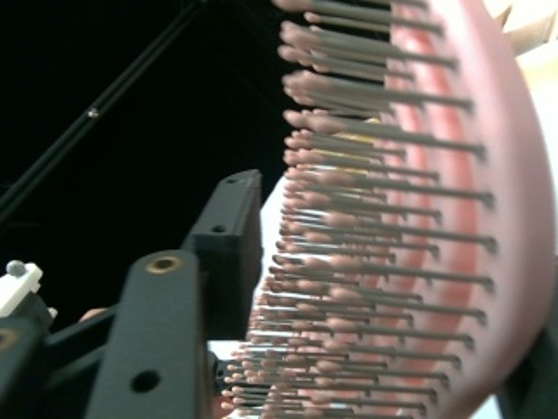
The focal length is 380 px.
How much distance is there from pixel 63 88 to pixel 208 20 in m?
0.494

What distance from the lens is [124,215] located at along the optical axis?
1.163 meters

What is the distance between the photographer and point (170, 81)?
1208 mm

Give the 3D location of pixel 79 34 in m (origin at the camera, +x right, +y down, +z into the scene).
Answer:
(-0.557, -0.491, 1.091)

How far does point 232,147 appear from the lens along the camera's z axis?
1304mm

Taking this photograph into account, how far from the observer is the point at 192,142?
4.081 feet

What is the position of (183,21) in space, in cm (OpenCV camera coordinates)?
(-29.8, -59.3, 121.3)

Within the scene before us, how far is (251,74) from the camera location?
1322 millimetres

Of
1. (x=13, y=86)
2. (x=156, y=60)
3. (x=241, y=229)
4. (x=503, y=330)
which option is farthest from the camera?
(x=156, y=60)

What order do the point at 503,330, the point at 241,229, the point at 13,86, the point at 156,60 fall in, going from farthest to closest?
1. the point at 156,60
2. the point at 13,86
3. the point at 241,229
4. the point at 503,330

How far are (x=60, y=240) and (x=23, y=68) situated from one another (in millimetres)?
462

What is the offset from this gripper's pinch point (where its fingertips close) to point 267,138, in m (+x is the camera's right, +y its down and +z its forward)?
(-0.054, -0.258, 1.244)

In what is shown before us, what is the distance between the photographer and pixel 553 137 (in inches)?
10.60

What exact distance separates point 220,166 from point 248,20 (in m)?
0.515

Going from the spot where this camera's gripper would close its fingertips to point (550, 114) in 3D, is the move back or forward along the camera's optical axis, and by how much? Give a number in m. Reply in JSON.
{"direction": "forward", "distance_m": 0.174}

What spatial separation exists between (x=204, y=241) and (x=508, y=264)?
0.055 m

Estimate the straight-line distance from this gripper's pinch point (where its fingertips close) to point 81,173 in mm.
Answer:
1147

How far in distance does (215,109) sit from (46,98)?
47.2 centimetres

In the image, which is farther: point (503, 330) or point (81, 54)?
point (81, 54)

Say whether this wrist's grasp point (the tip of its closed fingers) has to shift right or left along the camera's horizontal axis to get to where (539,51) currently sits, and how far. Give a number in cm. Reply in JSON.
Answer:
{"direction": "right", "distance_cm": 25.6}

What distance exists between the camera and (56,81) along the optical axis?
3.500 feet

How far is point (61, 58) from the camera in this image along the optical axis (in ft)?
3.513

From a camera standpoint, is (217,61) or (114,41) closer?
(114,41)

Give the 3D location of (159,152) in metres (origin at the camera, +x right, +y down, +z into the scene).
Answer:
(-0.368, -0.176, 1.198)

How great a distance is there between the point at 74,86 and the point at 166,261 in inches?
47.33

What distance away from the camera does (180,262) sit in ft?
0.238

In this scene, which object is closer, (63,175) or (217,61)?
(63,175)
